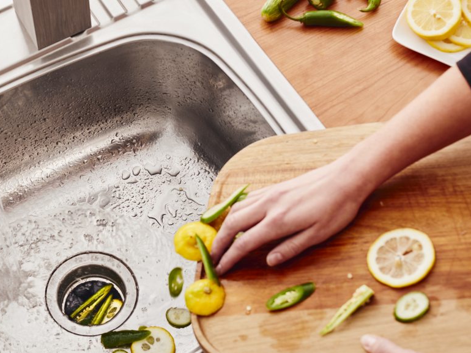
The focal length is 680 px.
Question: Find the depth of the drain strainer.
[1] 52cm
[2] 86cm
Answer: 2

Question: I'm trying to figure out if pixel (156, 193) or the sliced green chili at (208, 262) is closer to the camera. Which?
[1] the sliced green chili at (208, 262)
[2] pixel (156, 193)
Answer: 1

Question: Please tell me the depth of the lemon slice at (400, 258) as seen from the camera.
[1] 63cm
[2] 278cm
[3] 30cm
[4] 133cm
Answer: 1

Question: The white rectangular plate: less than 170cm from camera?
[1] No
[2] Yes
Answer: 2

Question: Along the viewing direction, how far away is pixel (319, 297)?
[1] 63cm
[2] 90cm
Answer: 1

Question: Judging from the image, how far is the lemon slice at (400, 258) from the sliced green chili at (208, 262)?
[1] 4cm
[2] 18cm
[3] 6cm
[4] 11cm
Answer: 2

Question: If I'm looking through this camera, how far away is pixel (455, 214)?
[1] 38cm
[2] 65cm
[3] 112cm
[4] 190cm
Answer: 2

